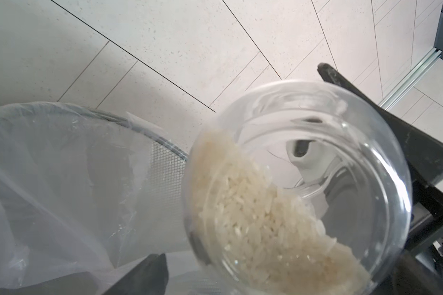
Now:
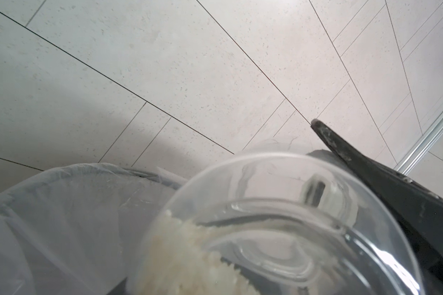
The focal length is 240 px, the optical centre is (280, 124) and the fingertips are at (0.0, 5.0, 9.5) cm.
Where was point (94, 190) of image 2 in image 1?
[59, 130]
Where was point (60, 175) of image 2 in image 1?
[21, 112]
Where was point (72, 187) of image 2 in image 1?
[35, 125]
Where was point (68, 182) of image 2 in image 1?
[31, 119]
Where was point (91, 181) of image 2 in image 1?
[56, 120]
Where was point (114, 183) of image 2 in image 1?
[81, 125]
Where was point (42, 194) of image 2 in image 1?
[4, 130]
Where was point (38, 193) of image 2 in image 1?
out of view
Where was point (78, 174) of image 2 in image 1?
[41, 112]
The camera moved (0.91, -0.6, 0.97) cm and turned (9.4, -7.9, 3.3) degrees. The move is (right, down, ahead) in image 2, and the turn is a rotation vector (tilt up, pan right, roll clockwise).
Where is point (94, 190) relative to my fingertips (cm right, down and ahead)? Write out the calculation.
In image 1: (59, 130)
Lens distortion: small
With the camera's turn undone = (59, 130) rotated by (-9.4, 7.9, -3.3) degrees = (112, 178)
Shift in x = 112 − 94 = 18 px
Pixels from centre = 112 − 280 = -168 px
Depth = (focal length × move right − pixels from centre × move ahead) ÷ shift = (240 × 0.91 − (-168) × 0.97) ÷ 18 = (218.4 − (-162.96)) ÷ 18 = 381.36 ÷ 18 = 21.2 cm
Right of the camera ≈ -16.4 cm
Down from the camera ≈ 5.4 cm
From the fingertips = (right, down, depth) − fingertips = (-16.4, 5.4, 21.2) − (0.0, 5.0, 9.5) = (-16.4, 0.4, 11.7) cm
Would closing now pinch that exact spot? no
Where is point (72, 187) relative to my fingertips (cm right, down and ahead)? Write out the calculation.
In image 1: (35, 125)
Lens distortion: small
With the camera's turn undone = (35, 125) rotated by (-9.4, 7.9, -3.3) degrees = (93, 174)
Shift in x = 93 − 72 = 21 px
Pixels from centre = 93 − 280 = -187 px
Depth = (focal length × move right − pixels from centre × move ahead) ÷ shift = (240 × 0.91 − (-187) × 0.97) ÷ 21 = (218.4 − (-181.39)) ÷ 21 = 399.79 ÷ 21 = 19.0 cm
Right of the camera ≈ -16.4 cm
Down from the camera ≈ 4.6 cm
From the fingertips = (right, down, depth) − fingertips = (-16.4, 4.6, 19.0) − (0.0, 5.0, 9.5) = (-16.4, -0.4, 9.5) cm
Would closing now pinch that exact spot? no
